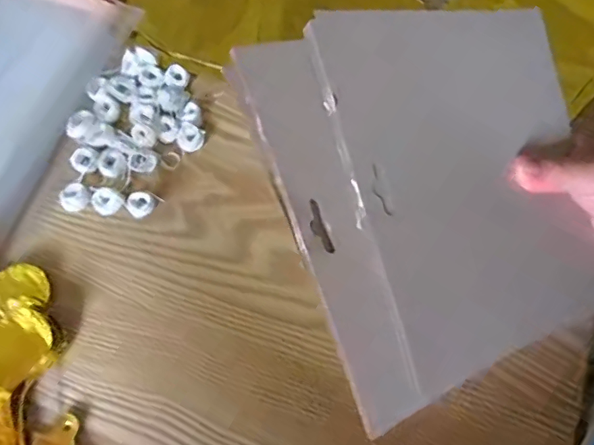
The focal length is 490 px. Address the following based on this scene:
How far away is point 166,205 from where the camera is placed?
379 mm

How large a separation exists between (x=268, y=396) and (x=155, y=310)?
10.2 centimetres

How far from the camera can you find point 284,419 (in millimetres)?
329

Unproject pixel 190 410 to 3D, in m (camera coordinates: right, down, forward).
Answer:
(-0.073, 0.128, 0.336)

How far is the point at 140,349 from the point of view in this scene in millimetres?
347

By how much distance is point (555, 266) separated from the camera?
0.297 meters

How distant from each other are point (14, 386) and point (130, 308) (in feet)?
0.291

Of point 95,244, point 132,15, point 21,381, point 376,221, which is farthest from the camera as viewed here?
point 132,15

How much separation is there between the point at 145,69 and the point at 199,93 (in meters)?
0.046

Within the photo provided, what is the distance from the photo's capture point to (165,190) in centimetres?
38.2

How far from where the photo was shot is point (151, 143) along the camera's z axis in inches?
15.33

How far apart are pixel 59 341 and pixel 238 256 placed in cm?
13.6

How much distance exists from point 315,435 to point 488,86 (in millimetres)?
251

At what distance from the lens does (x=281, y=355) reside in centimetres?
34.2

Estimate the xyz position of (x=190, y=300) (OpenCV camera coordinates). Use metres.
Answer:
(-0.077, 0.057, 0.357)

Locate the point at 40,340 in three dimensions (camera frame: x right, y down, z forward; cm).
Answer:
(-17.7, 8.2, 34.3)

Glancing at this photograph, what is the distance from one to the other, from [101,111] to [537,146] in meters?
0.324

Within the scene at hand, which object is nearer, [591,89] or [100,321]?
[100,321]

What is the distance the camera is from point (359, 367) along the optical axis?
0.745 feet

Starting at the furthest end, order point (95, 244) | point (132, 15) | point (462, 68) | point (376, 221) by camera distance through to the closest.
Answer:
point (132, 15)
point (95, 244)
point (462, 68)
point (376, 221)

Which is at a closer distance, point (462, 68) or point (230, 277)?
point (462, 68)

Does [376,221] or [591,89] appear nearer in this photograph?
[376,221]

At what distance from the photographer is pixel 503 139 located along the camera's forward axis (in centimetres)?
29.5
